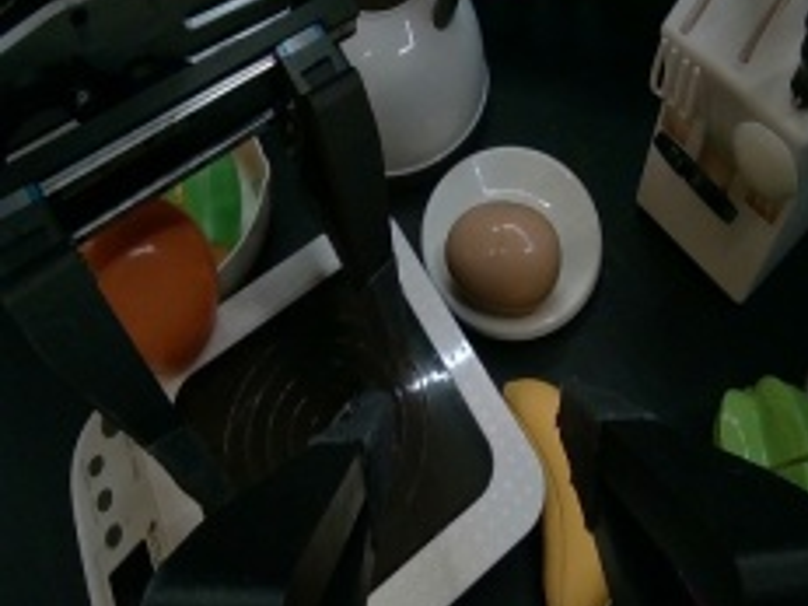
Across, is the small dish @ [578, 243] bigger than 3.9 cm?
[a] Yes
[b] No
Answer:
a
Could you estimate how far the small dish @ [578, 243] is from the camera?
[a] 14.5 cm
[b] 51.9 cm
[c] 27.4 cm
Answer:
c
